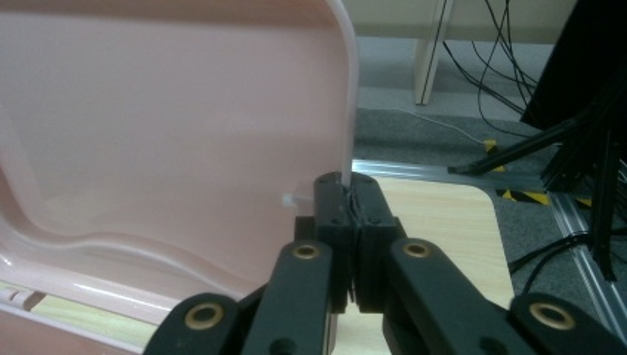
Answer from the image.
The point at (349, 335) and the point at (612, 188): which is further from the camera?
point at (612, 188)
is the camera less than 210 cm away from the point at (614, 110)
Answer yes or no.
Yes.
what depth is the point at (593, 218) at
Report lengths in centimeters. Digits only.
96.8
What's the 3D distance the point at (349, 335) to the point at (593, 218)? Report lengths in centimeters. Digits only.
107.1
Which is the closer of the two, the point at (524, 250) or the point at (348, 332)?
point at (348, 332)
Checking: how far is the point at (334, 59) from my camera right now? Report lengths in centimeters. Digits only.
13.2
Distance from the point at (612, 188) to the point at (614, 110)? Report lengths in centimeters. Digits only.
23.4
